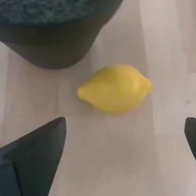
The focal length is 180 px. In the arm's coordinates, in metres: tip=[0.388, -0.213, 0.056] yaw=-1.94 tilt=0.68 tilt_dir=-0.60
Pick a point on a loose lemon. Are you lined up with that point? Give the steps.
Loose lemon: at (116, 88)
Going straight down, the gripper lands at: (104, 137)
Gap right in the image ≈ 0.004 m
Gap up in the image ≈ 0.037 m
Image right, in the arm's axes = (cos(yaw), sin(yaw)) = (cos(-1.94), sin(-1.94)) = (-0.361, -0.933)
Image up, in the arm's axes = (-sin(yaw), cos(yaw)) = (0.933, -0.361)
Move = gap right × image right + gap up × image up = 0.004 × (-0.361, -0.933) + 0.037 × (0.933, -0.361) = (0.033, -0.017) m
New position = tip + move = (0.388, -0.213) + (0.033, -0.017) = (0.421, -0.230) m
Length of the move = √(0.033² + (-0.017)²) = 0.037 m
Lined up (within 0.02 m)? 0.037 ≥ 0.02, so no
